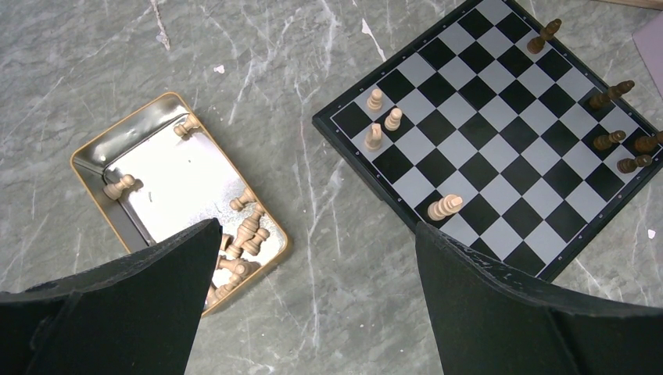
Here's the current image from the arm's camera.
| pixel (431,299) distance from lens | 125 millimetres |
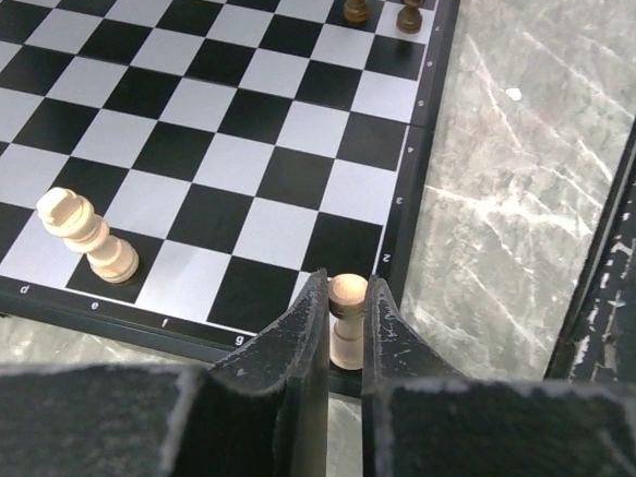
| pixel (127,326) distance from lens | 205 millimetres |
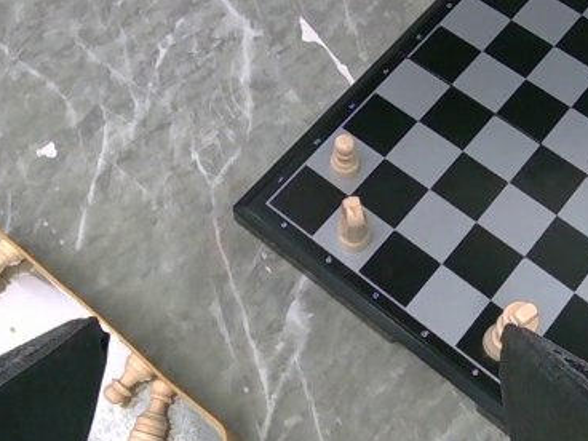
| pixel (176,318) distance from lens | 375 millimetres |
